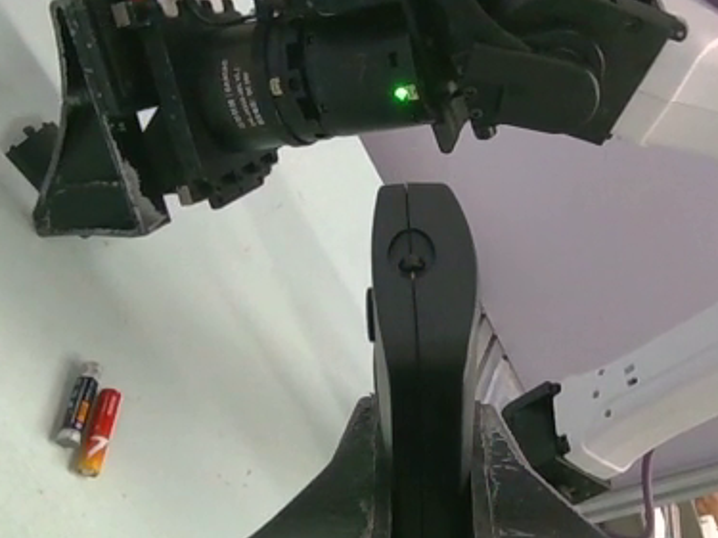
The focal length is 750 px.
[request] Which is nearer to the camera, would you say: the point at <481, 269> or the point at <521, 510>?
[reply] The point at <521, 510>
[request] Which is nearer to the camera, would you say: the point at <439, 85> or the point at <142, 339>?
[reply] The point at <439, 85>
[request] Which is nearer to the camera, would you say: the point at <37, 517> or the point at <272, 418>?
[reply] The point at <37, 517>
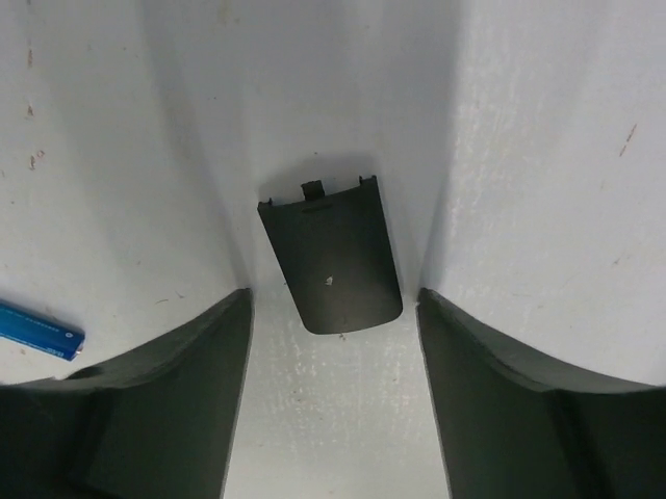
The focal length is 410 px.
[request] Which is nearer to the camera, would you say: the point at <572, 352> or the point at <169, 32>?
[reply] The point at <169, 32>
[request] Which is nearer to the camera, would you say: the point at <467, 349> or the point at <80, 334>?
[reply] The point at <467, 349>
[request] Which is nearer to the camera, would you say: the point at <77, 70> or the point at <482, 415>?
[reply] The point at <482, 415>
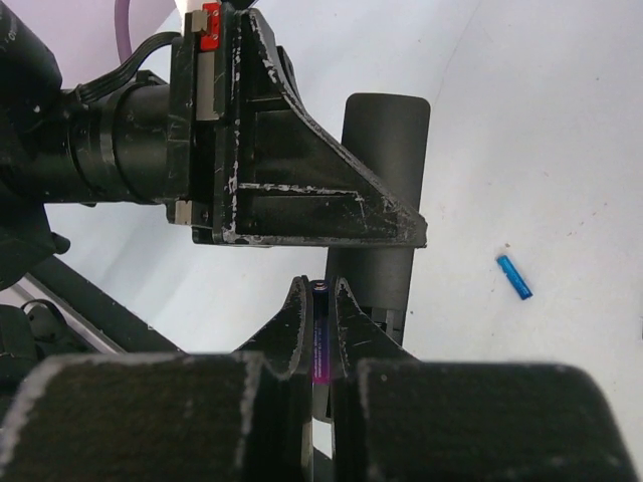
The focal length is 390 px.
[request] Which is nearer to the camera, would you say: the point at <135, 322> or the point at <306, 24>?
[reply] The point at <135, 322>
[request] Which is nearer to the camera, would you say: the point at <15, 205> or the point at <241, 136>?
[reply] The point at <241, 136>
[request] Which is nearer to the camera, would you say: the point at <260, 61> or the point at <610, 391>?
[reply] The point at <260, 61>
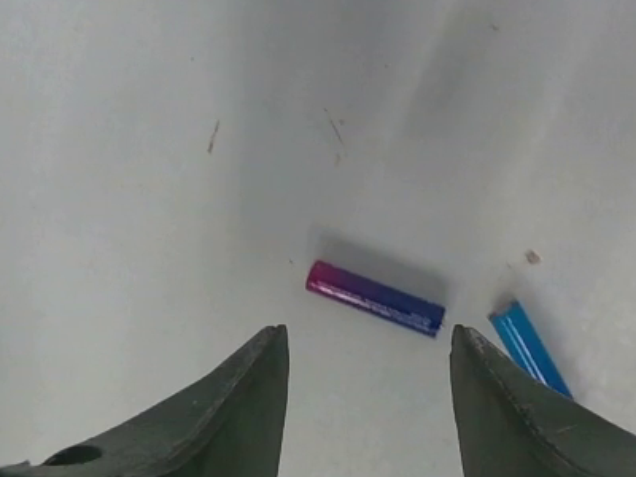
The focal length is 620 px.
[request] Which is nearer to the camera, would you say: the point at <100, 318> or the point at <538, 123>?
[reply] The point at <538, 123>
